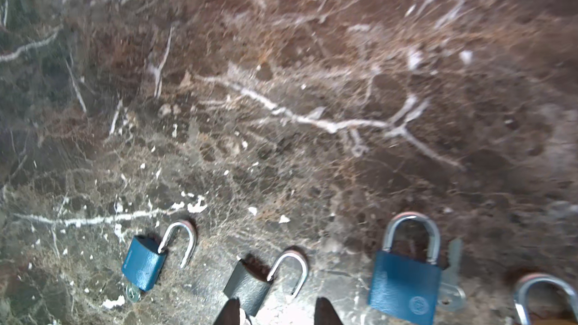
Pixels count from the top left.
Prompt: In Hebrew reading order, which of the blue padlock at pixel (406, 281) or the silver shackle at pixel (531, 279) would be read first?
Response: the silver shackle

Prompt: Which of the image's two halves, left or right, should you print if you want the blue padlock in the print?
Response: right

